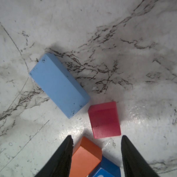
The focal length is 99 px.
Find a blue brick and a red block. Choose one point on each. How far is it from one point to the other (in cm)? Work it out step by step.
Blue brick: at (58, 84), depth: about 9.8 cm
Red block: at (104, 119), depth: about 10.0 cm
Gap in the image plane: about 5.6 cm
Depth gap = 10.0 - 9.8 = 0.2 cm
Straight-line distance = sqrt(gap in the image plane^2 + depth gap^2) = sqrt(5.6^2 + 0.2^2) = 5.6 cm
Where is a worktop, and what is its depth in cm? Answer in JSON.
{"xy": [174, 45], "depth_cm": 9.2}
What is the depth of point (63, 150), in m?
0.07
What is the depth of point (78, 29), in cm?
9.9
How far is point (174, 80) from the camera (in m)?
0.10
